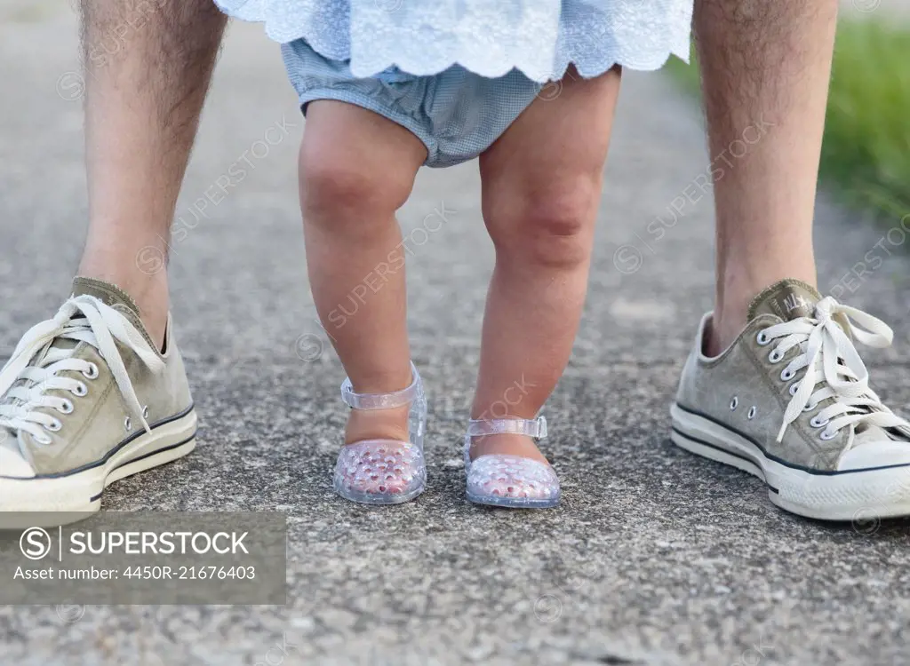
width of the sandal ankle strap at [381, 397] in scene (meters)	0.010
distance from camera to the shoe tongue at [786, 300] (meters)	1.126
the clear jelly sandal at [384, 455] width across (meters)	0.051
